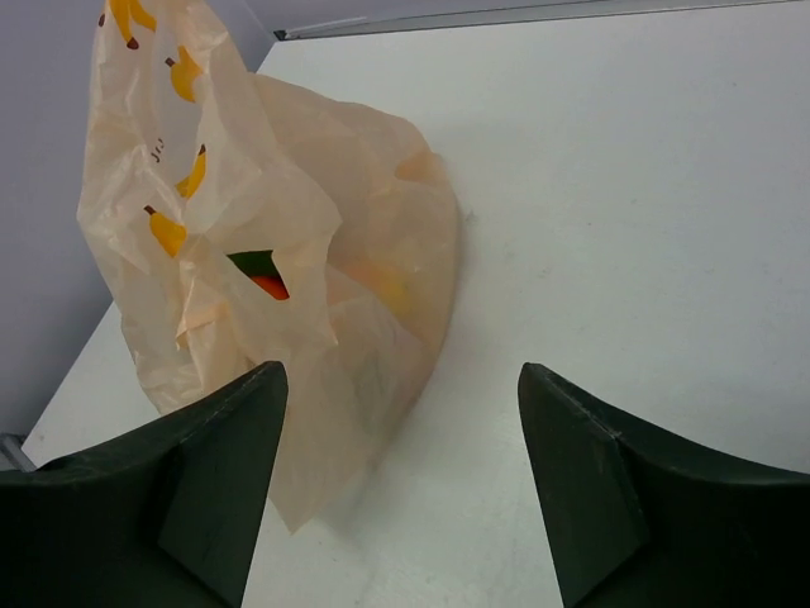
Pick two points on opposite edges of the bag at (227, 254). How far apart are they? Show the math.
Physical span ≈ 28.8 cm
Edge pixels: (85, 171), (429, 372)
Span in pixels = √((429 − 85)² + (372 − 171)²) = 398 px
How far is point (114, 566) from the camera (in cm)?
6.5
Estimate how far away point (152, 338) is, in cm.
31.8
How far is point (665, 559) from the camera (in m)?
0.066
